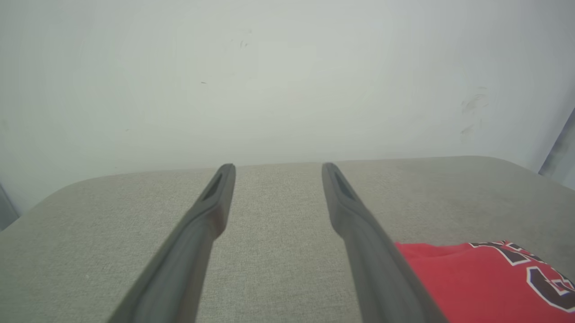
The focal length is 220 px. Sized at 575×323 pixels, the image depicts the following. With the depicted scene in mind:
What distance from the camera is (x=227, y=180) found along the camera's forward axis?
0.09 m

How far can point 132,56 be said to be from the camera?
50.2 centimetres

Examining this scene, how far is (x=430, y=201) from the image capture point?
366mm

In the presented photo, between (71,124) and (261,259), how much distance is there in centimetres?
62.5

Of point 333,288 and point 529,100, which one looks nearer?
point 333,288

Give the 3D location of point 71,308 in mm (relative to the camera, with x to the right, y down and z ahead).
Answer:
(-211, 153, 199)

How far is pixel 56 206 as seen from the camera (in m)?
0.35

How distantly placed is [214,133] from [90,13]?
1.217ft

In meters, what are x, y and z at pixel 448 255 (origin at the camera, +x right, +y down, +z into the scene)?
(0.186, 0.118, 0.245)

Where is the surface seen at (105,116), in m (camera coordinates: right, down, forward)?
(-0.460, -0.093, 0.547)

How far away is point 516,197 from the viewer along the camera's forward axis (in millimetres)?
385

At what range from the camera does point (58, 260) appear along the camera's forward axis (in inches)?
9.72

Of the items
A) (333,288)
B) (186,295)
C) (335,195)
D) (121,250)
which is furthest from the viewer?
(121,250)

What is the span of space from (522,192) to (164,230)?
63.0 cm

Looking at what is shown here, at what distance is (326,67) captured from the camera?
0.58 m

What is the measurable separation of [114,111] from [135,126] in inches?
2.30

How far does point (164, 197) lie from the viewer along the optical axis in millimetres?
366

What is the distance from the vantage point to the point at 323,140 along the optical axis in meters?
0.67

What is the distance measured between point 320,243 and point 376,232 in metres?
0.23

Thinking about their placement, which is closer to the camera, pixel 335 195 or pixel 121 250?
pixel 335 195

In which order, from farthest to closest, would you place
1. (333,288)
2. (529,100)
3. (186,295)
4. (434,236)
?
(529,100)
(434,236)
(333,288)
(186,295)

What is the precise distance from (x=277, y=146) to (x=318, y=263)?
0.43m

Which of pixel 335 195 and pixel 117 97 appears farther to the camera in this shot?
pixel 117 97
